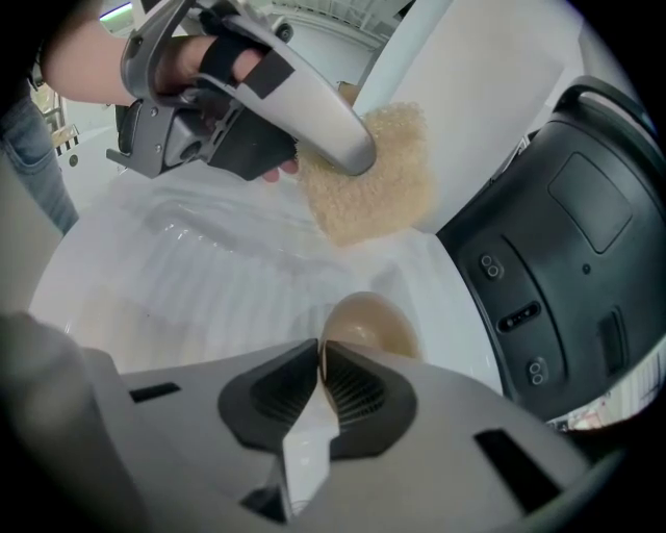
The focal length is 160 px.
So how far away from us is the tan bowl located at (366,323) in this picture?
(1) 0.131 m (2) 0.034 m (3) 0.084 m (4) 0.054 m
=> 1
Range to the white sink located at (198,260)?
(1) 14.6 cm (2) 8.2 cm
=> 1
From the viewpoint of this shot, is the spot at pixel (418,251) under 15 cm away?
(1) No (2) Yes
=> 1
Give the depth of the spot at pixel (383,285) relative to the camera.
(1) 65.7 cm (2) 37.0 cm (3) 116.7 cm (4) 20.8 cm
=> 4
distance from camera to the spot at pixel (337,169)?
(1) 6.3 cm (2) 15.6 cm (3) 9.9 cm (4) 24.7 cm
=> 3
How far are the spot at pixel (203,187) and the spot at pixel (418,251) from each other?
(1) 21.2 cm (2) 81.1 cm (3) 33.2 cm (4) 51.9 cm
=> 3
